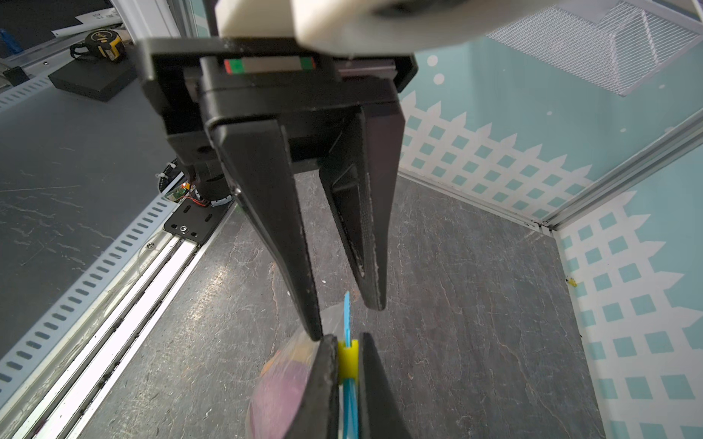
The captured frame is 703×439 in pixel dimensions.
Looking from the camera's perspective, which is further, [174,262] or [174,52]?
[174,262]

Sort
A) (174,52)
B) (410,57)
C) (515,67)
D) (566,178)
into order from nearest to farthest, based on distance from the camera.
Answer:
(174,52) → (410,57) → (515,67) → (566,178)

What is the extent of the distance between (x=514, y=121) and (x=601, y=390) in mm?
506

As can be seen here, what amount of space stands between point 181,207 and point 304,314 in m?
0.441

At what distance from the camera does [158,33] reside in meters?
0.290

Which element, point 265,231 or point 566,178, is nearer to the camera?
point 265,231

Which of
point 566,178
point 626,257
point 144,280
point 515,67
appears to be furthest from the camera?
point 566,178

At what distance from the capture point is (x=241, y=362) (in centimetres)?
35.5

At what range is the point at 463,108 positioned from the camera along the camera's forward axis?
0.549 m

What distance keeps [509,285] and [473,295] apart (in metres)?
0.096

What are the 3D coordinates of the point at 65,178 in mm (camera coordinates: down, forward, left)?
(-65, 420, 487)

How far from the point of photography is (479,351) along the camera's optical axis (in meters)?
0.446

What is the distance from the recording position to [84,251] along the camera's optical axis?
0.376 metres

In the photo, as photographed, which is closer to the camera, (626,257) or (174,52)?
(174,52)

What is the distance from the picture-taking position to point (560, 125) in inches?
20.60

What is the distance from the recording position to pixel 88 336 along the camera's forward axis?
1.074 feet

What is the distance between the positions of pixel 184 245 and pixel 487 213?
647 mm

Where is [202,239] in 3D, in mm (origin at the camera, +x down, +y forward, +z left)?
(30, 421, 248)

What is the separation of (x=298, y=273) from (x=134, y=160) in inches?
21.80

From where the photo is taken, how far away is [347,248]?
5.26 inches

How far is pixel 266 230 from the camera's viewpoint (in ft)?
0.285

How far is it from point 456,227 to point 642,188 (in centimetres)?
37.2

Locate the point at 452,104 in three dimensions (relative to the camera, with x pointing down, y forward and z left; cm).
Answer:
(-23.6, 54.7, -22.0)
